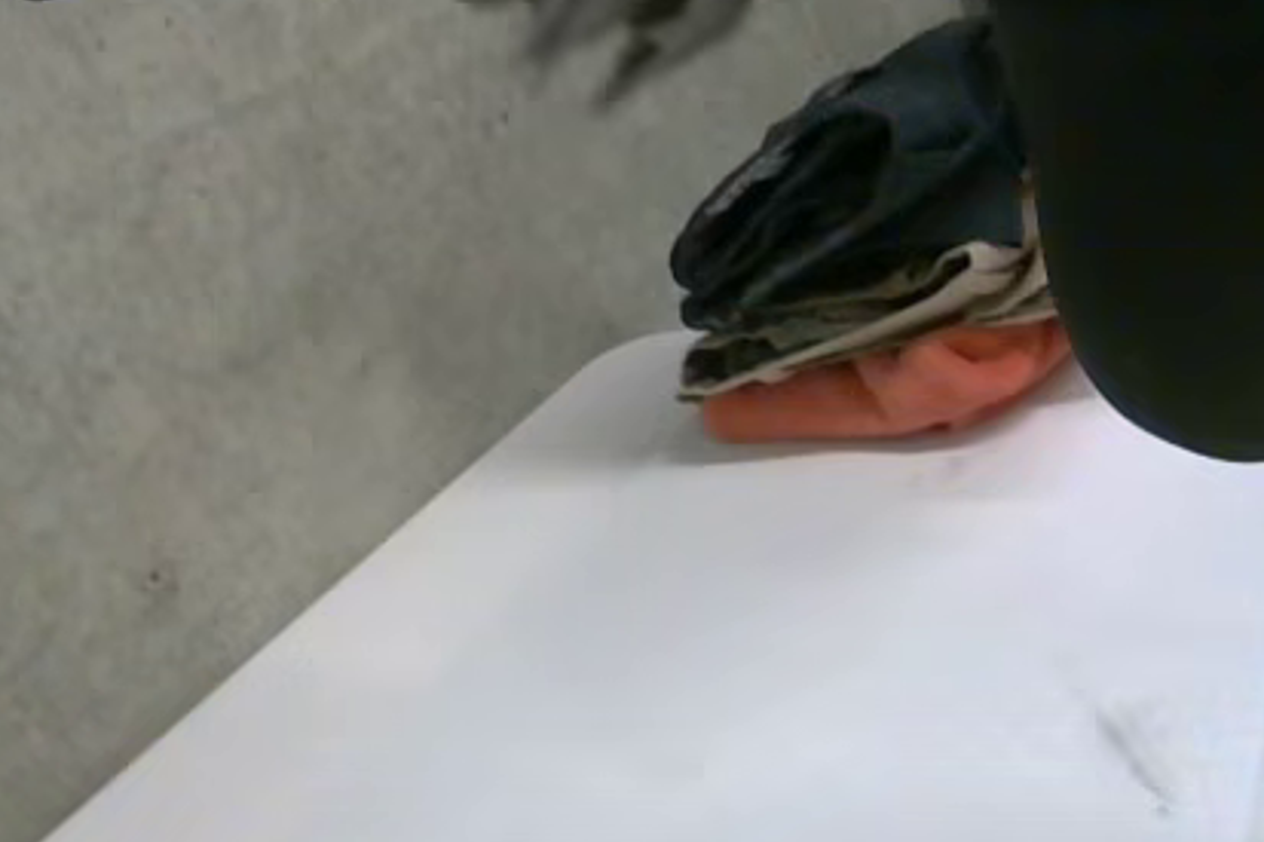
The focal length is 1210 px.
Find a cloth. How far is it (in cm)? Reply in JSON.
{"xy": [947, 384], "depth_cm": 56.8}
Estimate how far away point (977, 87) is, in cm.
55.9
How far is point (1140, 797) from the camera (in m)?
0.357
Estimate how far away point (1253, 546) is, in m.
0.436
